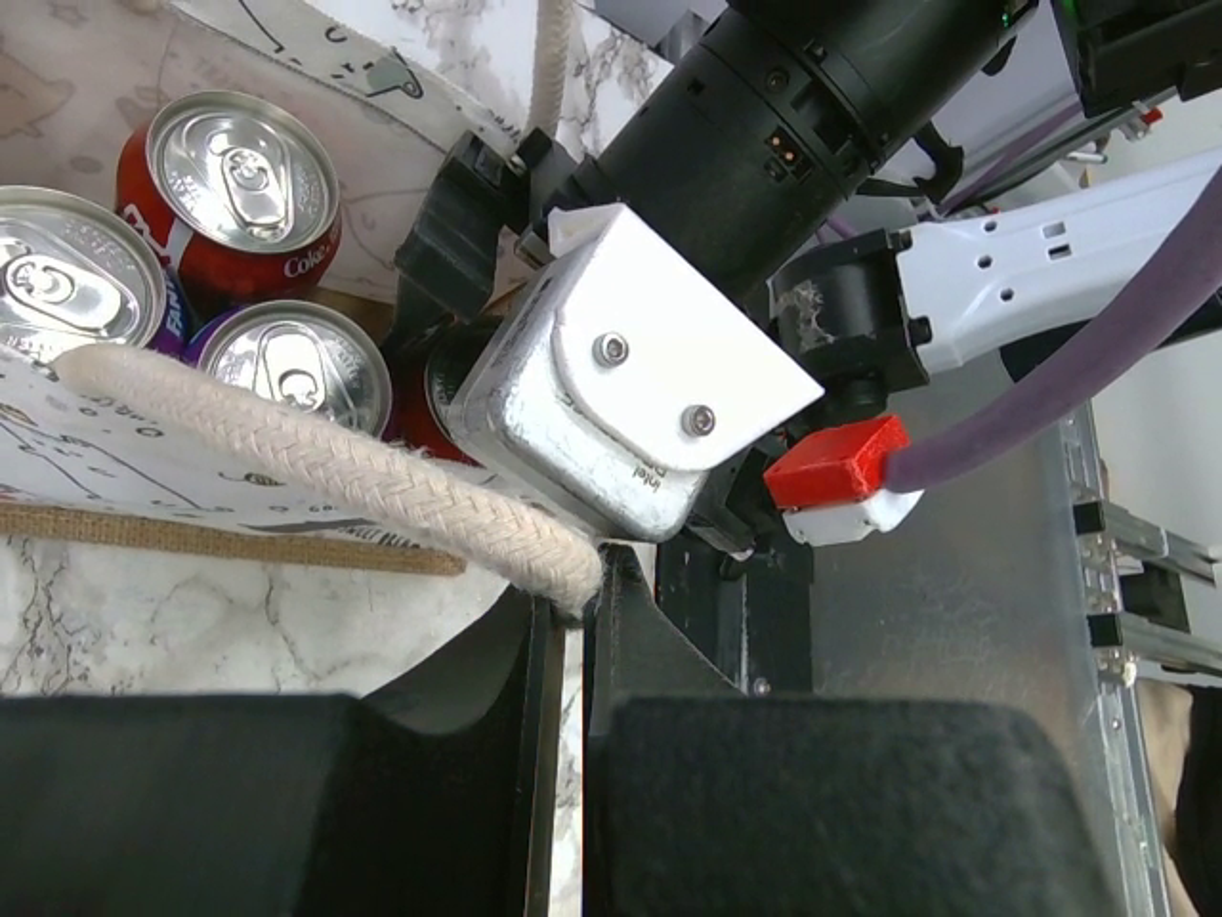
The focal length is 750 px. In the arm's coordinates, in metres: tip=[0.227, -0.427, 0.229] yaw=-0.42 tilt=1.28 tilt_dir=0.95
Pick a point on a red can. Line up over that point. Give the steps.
Red can: at (226, 190)
Where the gripper would land: (581, 561)
Gap right in the image ~ -0.072 m
Gap up in the image ~ 0.121 m
Image right, in the arm's axes = (cos(yaw), sin(yaw)) = (cos(-0.42), sin(-0.42)) = (0.913, -0.408)
Image up, in the arm's axes = (-sin(yaw), cos(yaw)) = (0.408, 0.913)
Move = gap right * image right + gap up * image up = -0.072 * (0.913, -0.408) + 0.121 * (0.408, 0.913) = (-0.016, 0.140) m
New position = tip + move = (0.227, -0.427) + (-0.016, 0.140) = (0.211, -0.287) m
Distance to move = sqrt((-0.016)**2 + 0.140**2) = 0.141 m
Already lined up (within 0.02 m)? 0.141 >= 0.02, so no
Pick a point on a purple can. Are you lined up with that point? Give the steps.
Purple can: at (83, 281)
Where the gripper would land: (581, 561)
Gap right in the image ~ -0.099 m
Gap up in the image ~ 0.080 m
Image right, in the arm's axes = (cos(yaw), sin(yaw)) = (cos(-0.42), sin(-0.42)) = (0.913, -0.408)
Image up, in the arm's axes = (-sin(yaw), cos(yaw)) = (0.408, 0.913)
Move = gap right * image right + gap up * image up = -0.099 * (0.913, -0.408) + 0.080 * (0.408, 0.913) = (-0.058, 0.113) m
New position = tip + move = (0.227, -0.427) + (-0.058, 0.113) = (0.169, -0.314) m
Distance to move = sqrt((-0.058)**2 + 0.113**2) = 0.127 m
Lined up (within 0.02 m)? 0.127 >= 0.02, so no
